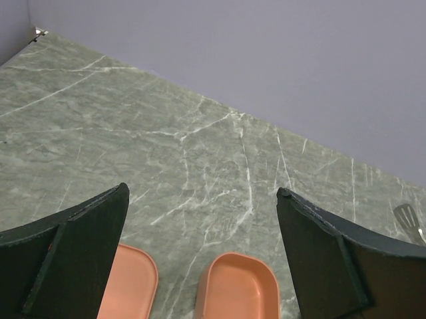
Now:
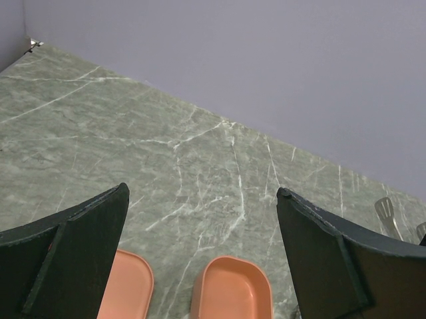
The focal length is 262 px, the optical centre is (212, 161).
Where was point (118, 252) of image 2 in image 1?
[122, 247]
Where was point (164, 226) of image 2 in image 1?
[169, 221]
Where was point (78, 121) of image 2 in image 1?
[82, 112]
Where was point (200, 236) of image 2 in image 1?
[206, 231]
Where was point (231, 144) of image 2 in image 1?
[240, 136]
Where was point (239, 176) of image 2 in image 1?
[247, 169]
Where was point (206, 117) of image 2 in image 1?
[213, 108]
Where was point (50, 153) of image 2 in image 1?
[54, 146]
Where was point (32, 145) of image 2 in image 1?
[36, 137]
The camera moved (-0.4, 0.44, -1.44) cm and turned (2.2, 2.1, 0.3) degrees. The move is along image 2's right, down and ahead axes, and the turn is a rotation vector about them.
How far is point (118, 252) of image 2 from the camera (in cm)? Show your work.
Match in image 1: (122, 247)
Lens distortion: small
With the camera's turn undone = (122, 247) rotated by (-2.2, -2.1, -0.3) degrees = (110, 260)
Shift in x = 110 - 118 = -8 px, too small to triangulate
Estimated depth ≈ 33.7 cm
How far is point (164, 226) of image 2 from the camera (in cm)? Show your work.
Match in image 1: (169, 221)
Lens distortion: small
With the camera's turn undone = (169, 221) rotated by (-2.2, -2.1, -0.3) degrees = (159, 232)
Shift in y = 232 - 226 = 6 px, too small to triangulate
Estimated depth ≈ 39.5 cm
